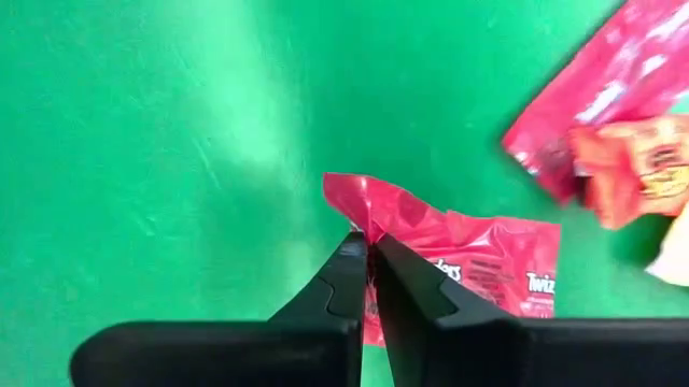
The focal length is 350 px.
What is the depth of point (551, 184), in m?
0.175
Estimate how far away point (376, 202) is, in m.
0.106
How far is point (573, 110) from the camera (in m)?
0.170
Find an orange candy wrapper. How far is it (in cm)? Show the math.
Location: (632, 154)
Endpoints: (628, 123), (641, 214)
Apparent size = √((641 − 628)² + (214 − 123)²) = 92 px
True size ≈ 4.2 cm
Depth = focal length × true size ÷ apparent size = 350 × 4.2 ÷ 92 = 16.0 cm
